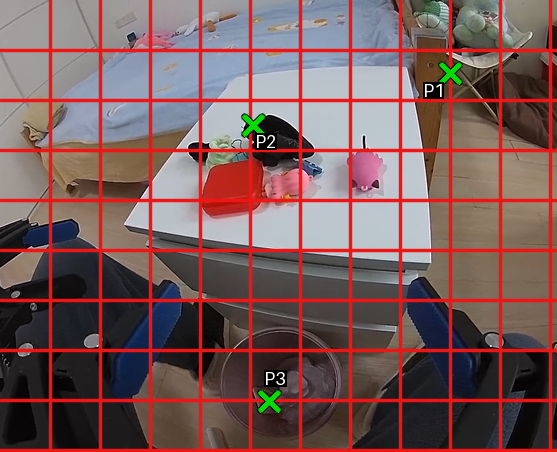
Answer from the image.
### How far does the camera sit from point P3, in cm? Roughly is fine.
52 centimeters

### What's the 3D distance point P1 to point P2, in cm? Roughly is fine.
117 centimeters

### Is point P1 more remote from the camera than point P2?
Yep

